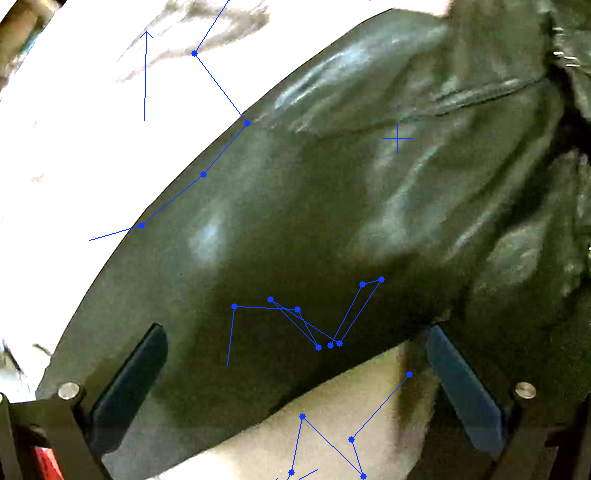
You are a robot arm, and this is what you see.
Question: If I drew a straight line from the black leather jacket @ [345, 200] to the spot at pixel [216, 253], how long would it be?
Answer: About 0.071 m.

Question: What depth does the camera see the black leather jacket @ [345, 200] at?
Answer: About 0.151 m.

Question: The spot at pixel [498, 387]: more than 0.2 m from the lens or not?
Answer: No.

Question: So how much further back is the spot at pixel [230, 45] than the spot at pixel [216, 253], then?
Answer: About 0.040 m.

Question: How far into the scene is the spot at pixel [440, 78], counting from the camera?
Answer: About 0.150 m.

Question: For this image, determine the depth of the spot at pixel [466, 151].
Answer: About 0.142 m.

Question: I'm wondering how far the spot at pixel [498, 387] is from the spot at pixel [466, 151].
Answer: About 0.119 m.

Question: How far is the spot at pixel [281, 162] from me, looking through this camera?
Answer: About 0.164 m.

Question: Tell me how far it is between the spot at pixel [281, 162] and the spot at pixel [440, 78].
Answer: About 0.105 m.

